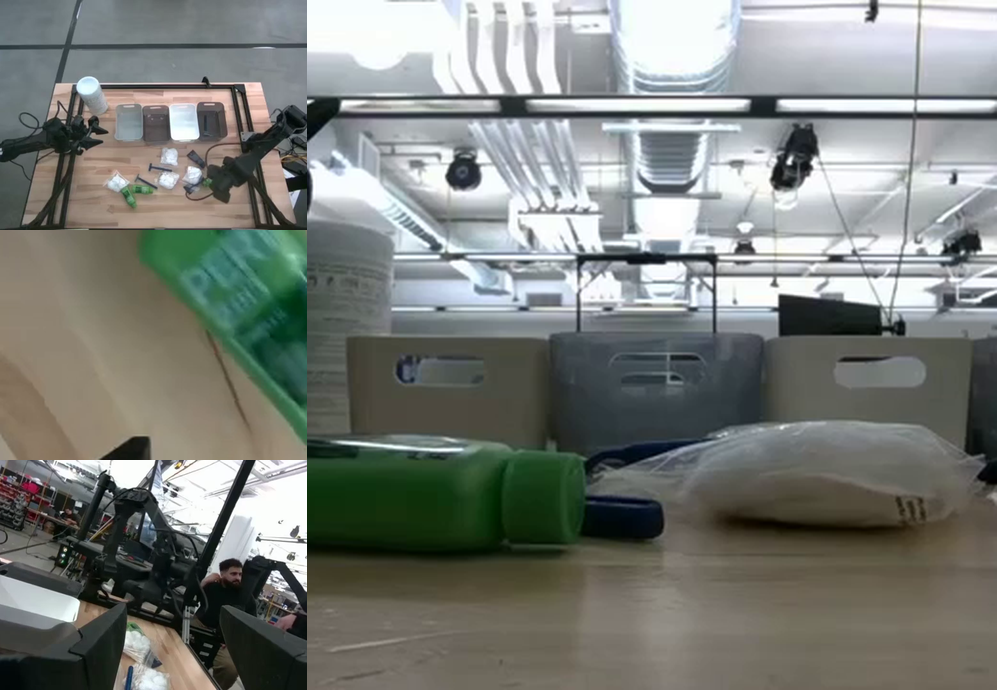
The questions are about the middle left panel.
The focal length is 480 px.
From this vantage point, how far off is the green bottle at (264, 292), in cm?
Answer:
11.6 cm
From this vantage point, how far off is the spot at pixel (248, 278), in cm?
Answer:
11.6 cm
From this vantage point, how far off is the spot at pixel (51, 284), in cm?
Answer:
15.4 cm
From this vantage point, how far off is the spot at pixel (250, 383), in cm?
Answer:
15.4 cm
